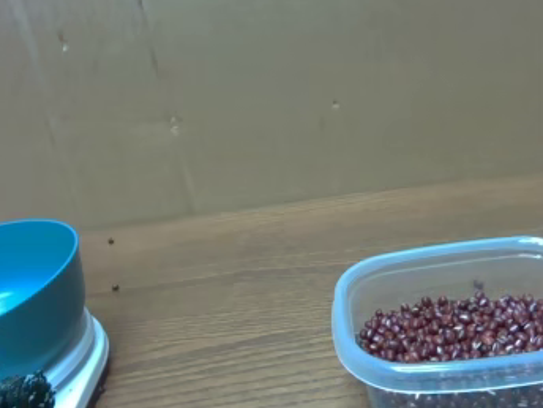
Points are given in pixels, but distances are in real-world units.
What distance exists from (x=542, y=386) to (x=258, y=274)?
29.4 centimetres

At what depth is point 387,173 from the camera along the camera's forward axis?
2.021 ft

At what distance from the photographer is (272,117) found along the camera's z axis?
60.1cm

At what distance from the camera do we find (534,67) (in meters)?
0.554

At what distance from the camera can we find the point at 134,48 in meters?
0.582

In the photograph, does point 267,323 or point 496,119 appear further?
point 496,119

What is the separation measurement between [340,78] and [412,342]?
35.4 centimetres

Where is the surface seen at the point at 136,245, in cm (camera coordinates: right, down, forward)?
(-15.4, 4.9, 60.2)

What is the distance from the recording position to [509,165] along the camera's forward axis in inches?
23.63

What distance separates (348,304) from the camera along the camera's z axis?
31.4 centimetres

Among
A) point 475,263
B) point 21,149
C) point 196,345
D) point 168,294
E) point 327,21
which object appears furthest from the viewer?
point 21,149

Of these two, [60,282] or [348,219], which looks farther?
[348,219]

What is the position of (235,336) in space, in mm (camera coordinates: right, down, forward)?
(-28, 106, 413)

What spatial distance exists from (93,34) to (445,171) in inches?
17.03

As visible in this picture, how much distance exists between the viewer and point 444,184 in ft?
1.992

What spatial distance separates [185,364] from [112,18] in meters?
0.384

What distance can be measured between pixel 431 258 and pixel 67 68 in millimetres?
466

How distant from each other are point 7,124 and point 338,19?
1.332 feet

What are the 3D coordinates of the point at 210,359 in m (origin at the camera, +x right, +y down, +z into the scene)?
(-0.046, 0.119, 0.392)

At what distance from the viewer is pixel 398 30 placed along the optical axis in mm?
552

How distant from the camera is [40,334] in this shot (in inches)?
13.17

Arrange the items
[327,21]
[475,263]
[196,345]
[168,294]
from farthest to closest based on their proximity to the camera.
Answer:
[327,21], [168,294], [196,345], [475,263]

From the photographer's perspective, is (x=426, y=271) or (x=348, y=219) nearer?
(x=426, y=271)
